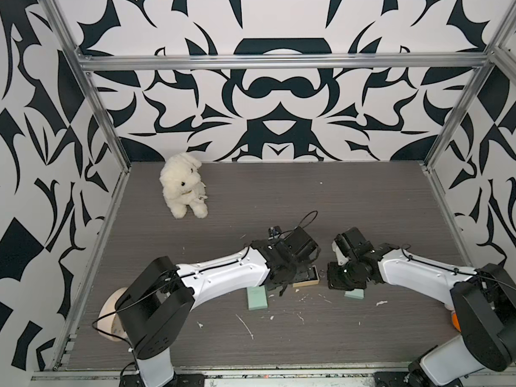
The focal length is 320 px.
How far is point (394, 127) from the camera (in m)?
1.155
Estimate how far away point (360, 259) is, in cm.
69.9
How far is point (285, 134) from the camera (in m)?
1.176
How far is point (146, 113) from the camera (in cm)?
109.5
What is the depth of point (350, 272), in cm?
77.7
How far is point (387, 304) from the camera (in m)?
0.895
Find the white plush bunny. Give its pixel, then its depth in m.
(182, 186), 0.944 m
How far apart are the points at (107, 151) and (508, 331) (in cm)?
121.0
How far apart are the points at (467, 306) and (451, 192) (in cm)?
82.3
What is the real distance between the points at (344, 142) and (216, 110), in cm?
48.6
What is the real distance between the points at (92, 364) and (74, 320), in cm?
16.8
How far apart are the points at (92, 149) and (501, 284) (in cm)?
112.1
